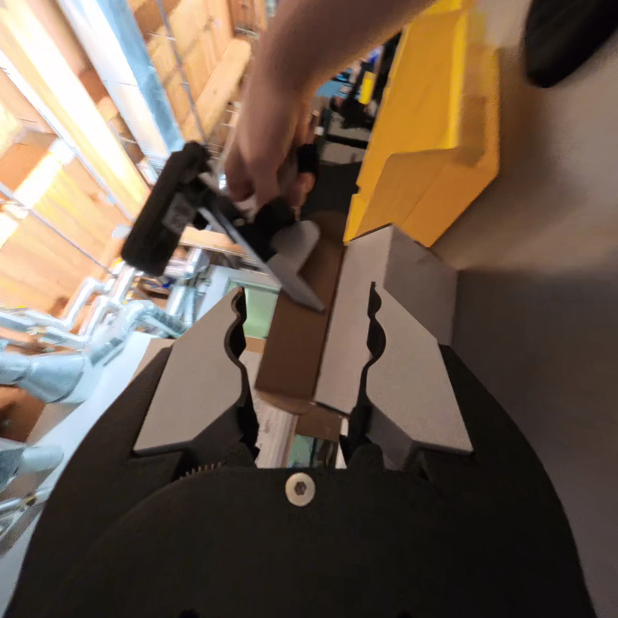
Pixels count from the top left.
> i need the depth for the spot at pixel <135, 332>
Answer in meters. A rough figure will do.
Around 2.8 m.
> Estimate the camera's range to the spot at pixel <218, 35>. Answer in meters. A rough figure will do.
4.4 m.
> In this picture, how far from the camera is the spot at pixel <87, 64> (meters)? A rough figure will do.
That's 2.3 m.
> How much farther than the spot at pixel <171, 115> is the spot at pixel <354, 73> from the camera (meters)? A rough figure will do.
The spot at pixel <354, 73> is 1.5 m farther back.
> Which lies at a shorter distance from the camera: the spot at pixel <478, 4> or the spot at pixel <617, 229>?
the spot at pixel <617, 229>
